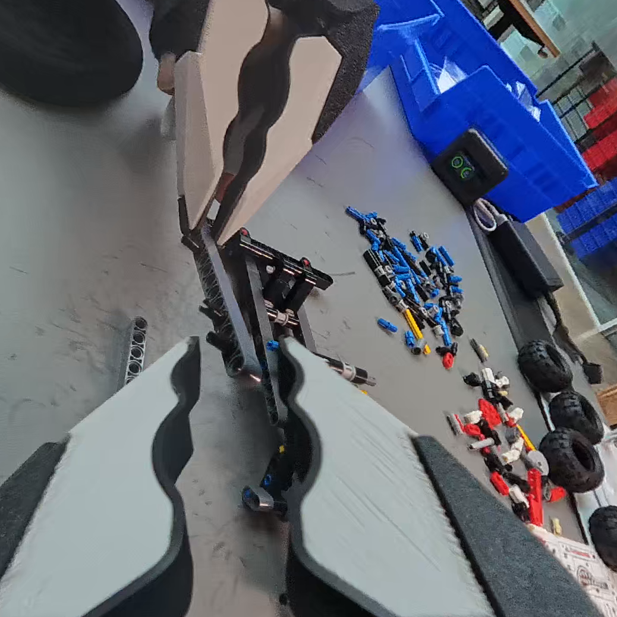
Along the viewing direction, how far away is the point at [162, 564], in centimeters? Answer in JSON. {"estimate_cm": 6.2}
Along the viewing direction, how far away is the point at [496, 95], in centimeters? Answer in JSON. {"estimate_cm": 65.5}
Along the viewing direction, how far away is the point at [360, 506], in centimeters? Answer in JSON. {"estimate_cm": 7.7}
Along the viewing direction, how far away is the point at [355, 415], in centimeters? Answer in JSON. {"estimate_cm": 10.1}
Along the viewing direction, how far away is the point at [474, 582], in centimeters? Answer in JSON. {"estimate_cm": 6.6}
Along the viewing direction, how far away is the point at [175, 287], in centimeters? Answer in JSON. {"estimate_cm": 24.9}
